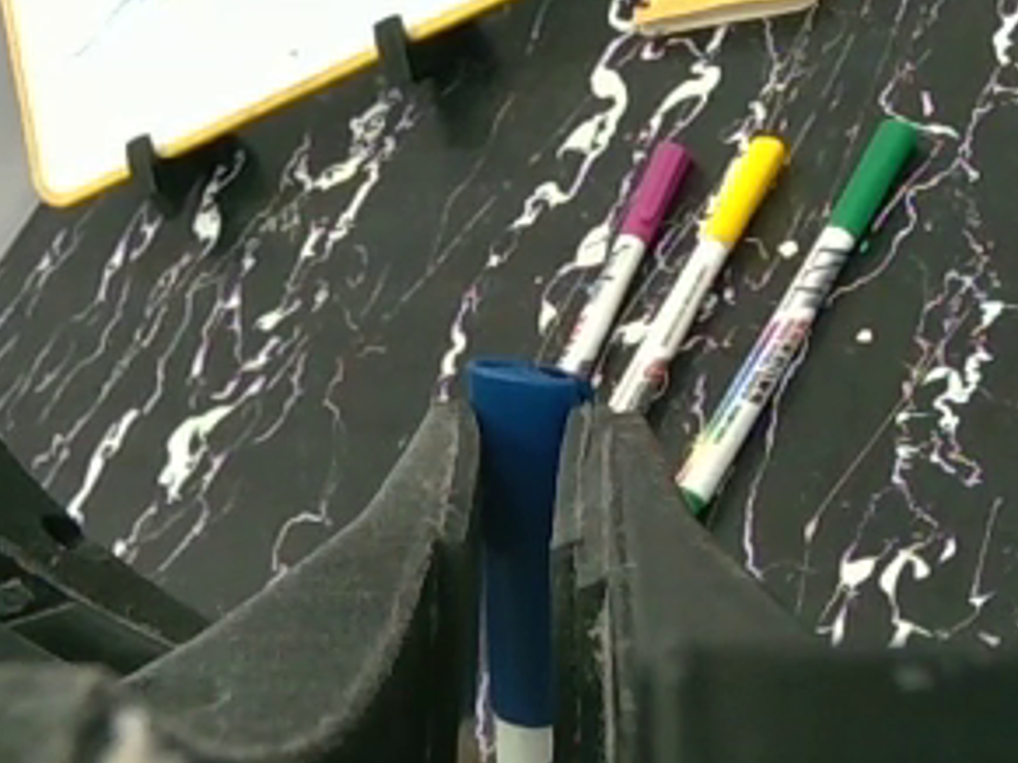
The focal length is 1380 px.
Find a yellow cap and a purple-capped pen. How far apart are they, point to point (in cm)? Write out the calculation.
Yellow cap: pixel (760, 162), depth ≈ 44.6 cm
Purple-capped pen: pixel (666, 166), depth ≈ 47.1 cm
Difference in the image plane ≈ 3.0 cm
Depth difference = 47.1 − 44.6 = 2.5 cm
Straight-line distance = √(difference in the image plane² + depth difference²) = √(3.0² + 2.5²) = 3.9 cm
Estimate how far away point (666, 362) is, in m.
0.421
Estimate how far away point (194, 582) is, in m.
0.487
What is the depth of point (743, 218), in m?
0.440
